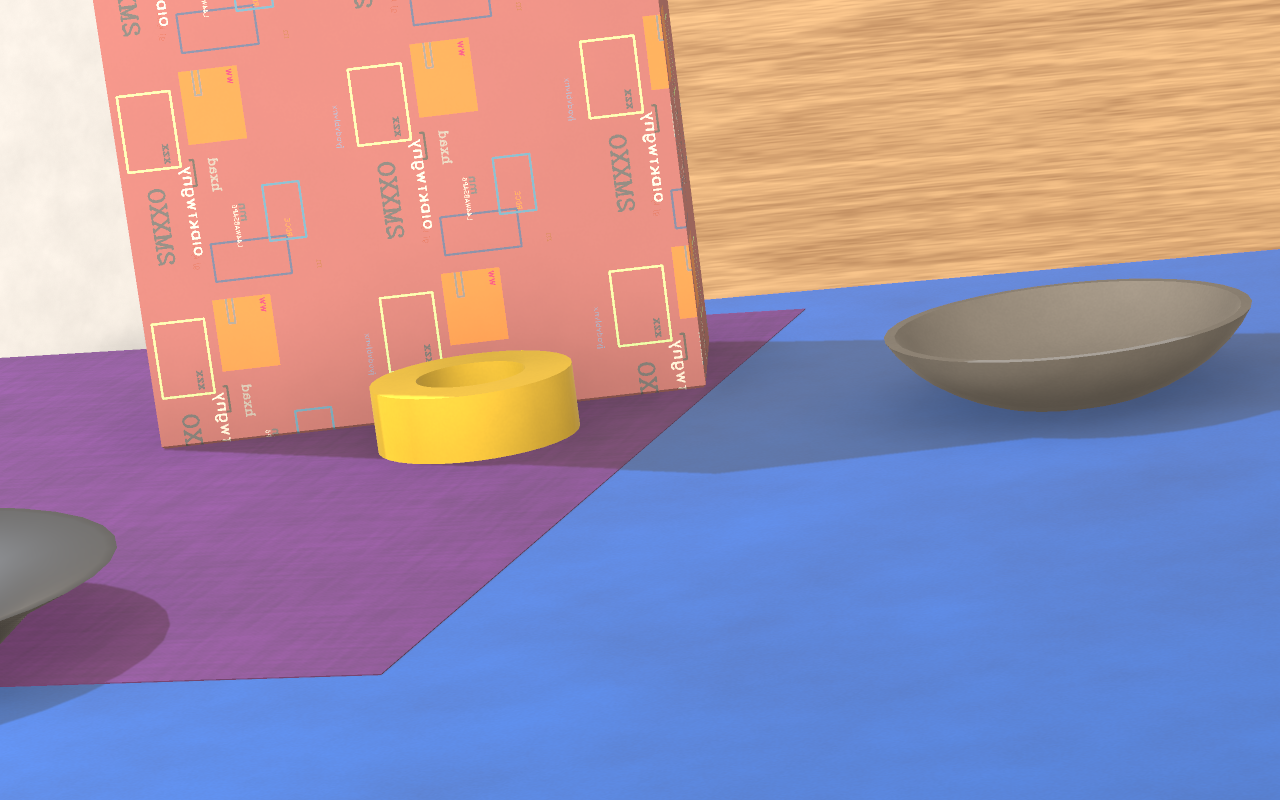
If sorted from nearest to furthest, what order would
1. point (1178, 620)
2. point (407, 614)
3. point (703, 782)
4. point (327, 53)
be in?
point (703, 782), point (1178, 620), point (407, 614), point (327, 53)

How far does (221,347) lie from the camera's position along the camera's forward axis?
116.4 cm

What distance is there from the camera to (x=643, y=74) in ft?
3.75

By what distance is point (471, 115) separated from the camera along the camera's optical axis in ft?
3.76

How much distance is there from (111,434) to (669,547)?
0.28 meters

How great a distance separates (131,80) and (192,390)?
0.09 m

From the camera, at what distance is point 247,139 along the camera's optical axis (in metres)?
1.15

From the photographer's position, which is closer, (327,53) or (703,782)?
(703,782)

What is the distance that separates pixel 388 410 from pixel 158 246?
3.81 inches

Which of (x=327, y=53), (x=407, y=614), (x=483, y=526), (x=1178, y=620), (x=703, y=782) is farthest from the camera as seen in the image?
(x=327, y=53)

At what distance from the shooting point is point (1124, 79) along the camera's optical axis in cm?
269.2

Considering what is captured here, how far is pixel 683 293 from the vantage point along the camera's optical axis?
115.6cm

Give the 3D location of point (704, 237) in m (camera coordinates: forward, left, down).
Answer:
(2.769, -0.046, -0.115)

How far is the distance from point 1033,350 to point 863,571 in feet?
0.68

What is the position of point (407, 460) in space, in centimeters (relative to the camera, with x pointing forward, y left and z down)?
(111.2, 6.6, 1.7)

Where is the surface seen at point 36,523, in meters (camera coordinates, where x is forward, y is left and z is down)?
(1.021, 0.158, 0.032)

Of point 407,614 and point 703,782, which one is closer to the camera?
point 703,782

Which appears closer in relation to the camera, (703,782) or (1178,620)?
(703,782)

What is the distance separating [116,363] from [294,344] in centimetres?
16.8

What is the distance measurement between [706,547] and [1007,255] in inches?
69.96

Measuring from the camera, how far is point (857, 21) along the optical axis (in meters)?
2.71

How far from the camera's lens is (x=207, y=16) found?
3.749ft

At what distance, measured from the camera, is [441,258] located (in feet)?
3.79
